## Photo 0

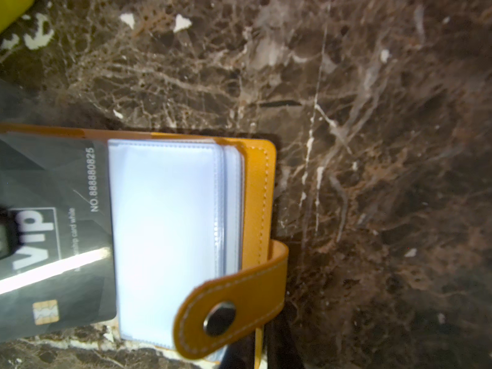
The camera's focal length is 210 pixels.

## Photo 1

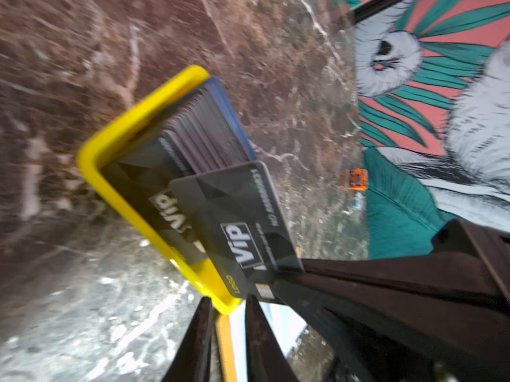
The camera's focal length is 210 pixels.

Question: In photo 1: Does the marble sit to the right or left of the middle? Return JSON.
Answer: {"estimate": "left"}

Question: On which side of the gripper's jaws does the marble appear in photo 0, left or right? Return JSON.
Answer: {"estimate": "right"}

